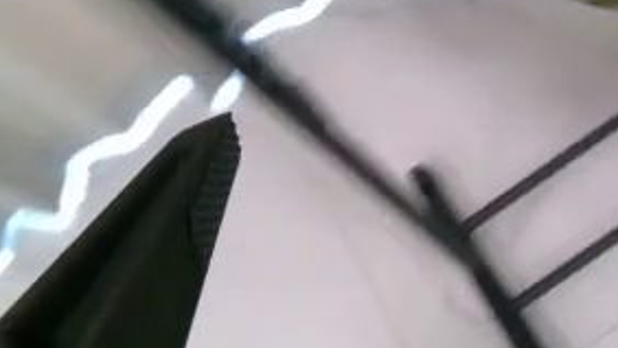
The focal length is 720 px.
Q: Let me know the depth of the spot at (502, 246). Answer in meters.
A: 1.008 meters
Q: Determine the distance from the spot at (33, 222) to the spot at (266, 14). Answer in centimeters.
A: 60.7 centimeters
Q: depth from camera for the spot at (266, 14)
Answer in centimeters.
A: 136.4 centimeters
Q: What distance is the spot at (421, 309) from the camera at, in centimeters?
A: 103.5 centimeters
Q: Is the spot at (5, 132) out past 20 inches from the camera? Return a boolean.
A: True
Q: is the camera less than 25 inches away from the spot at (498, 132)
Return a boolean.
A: False
